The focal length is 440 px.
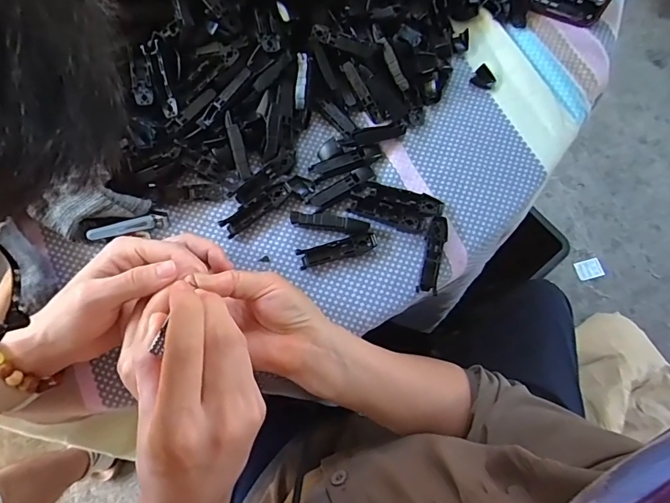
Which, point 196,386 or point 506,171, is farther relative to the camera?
point 506,171

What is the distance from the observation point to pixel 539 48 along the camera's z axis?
1.478 feet

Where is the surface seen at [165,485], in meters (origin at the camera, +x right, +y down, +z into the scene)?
(-0.090, 0.124, 0.234)

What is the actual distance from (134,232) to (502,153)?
344 millimetres

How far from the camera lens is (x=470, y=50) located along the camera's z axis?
0.452m

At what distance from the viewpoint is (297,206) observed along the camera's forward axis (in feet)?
1.316

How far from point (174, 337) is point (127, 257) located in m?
0.120

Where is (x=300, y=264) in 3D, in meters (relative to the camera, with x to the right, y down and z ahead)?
(-0.030, 0.011, 0.385)

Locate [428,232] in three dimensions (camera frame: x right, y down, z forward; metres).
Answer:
(0.082, -0.016, 0.389)

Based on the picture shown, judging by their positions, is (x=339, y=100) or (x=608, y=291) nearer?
(x=339, y=100)

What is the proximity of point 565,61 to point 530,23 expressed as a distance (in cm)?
5.5

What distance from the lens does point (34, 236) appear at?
381 mm

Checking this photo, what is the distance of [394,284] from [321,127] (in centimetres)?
16.6

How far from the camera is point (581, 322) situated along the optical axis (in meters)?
1.197

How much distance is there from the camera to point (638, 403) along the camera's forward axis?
0.998 m

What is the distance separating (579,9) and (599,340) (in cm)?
84.0

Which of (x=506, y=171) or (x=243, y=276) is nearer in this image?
(x=243, y=276)

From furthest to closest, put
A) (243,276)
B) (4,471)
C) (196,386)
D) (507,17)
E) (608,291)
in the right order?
(608,291) → (4,471) → (507,17) → (243,276) → (196,386)

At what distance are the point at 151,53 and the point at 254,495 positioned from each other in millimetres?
504

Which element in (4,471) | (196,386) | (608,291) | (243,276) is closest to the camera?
(196,386)

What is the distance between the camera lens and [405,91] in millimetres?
415

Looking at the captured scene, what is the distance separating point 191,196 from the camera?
39.9 centimetres

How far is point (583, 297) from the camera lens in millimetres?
1233
